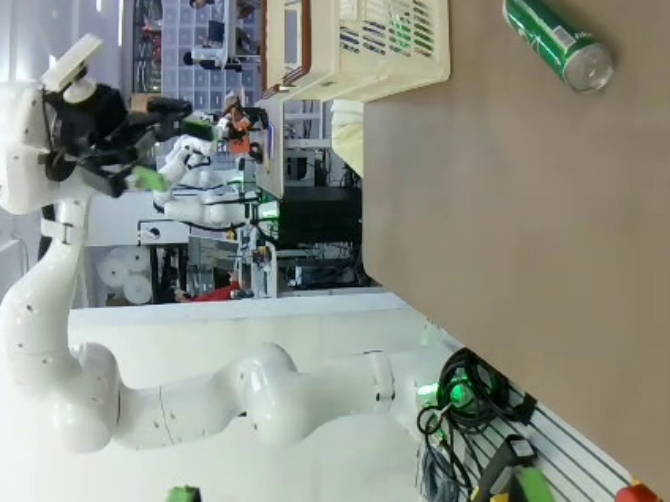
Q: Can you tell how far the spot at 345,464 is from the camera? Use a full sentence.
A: From the lens, the spot at 345,464 is about 1834 millimetres away.
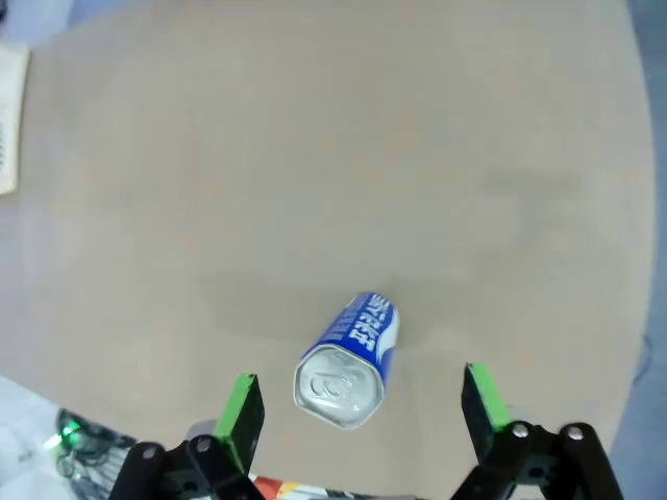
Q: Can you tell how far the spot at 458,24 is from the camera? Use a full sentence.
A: From the lens, the spot at 458,24 is about 274 millimetres away.
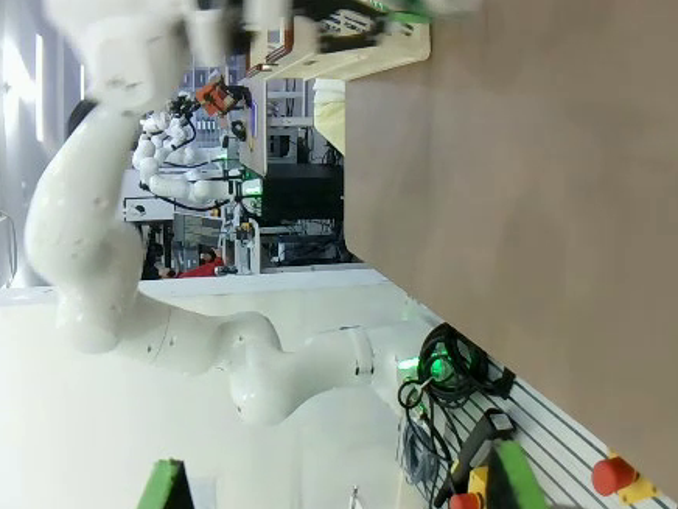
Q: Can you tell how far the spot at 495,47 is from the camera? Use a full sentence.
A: From the lens, the spot at 495,47 is about 594 millimetres away.
